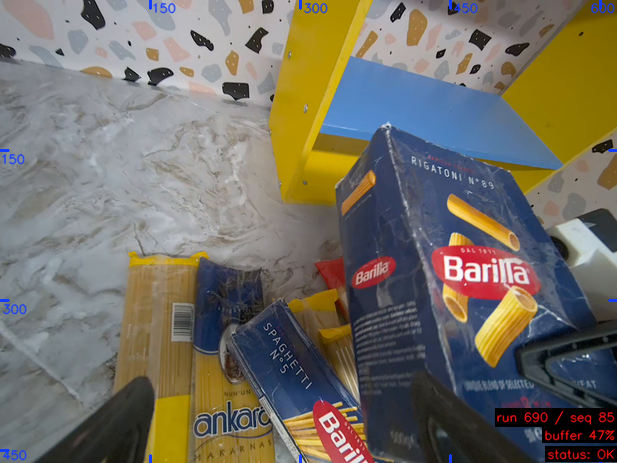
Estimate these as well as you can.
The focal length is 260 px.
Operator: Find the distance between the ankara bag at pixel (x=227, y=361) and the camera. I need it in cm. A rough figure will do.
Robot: The camera is 25 centimeters from the ankara bag at pixel (x=227, y=361).
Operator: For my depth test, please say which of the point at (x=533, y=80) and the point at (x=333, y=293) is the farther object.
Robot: Probably the point at (x=533, y=80).
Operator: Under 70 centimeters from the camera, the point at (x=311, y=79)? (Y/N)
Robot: Y
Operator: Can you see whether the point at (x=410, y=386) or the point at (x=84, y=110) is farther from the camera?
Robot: The point at (x=84, y=110) sits farther back.
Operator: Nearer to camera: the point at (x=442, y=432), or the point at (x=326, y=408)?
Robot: It looks like the point at (x=442, y=432) is nearer.
